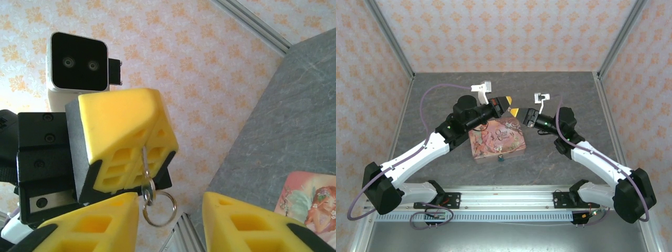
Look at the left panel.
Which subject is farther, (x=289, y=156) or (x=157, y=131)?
(x=289, y=156)

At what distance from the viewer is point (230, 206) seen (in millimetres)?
75

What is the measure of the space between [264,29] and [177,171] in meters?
0.606

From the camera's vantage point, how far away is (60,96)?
0.512 ft

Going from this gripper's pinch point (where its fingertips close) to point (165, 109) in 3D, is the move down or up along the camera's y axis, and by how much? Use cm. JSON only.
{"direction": "up", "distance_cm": 4.2}

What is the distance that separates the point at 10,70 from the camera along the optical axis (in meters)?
0.645

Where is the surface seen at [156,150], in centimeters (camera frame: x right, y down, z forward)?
(-0.7, 1.4, 11.2)

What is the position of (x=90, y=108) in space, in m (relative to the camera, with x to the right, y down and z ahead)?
(-0.036, -0.007, 0.093)

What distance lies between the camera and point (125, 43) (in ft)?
2.278

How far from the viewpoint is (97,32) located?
0.678 meters

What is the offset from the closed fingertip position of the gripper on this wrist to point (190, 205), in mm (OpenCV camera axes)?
(75, 271, 677)

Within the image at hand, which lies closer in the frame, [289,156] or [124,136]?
[124,136]

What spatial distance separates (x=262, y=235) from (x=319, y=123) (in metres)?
0.479

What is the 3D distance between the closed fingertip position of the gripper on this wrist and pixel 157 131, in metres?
0.033

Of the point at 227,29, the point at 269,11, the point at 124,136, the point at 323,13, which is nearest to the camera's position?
the point at 124,136

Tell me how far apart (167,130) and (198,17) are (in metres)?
0.740

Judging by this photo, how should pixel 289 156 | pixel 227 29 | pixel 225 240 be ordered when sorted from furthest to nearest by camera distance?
pixel 227 29
pixel 289 156
pixel 225 240

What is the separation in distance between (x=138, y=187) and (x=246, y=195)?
0.464 m

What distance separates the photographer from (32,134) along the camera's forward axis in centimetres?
12.7

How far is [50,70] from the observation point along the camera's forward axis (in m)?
0.145

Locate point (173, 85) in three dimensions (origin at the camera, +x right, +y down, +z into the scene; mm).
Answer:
(12, -136, 728)

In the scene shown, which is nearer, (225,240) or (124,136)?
(225,240)

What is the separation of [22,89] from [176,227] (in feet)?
2.321

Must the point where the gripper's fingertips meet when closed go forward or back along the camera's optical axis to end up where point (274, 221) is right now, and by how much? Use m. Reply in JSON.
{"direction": "back", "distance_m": 0.028}

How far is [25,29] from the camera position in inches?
25.45

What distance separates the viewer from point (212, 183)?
27.59 inches

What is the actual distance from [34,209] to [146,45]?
667 millimetres
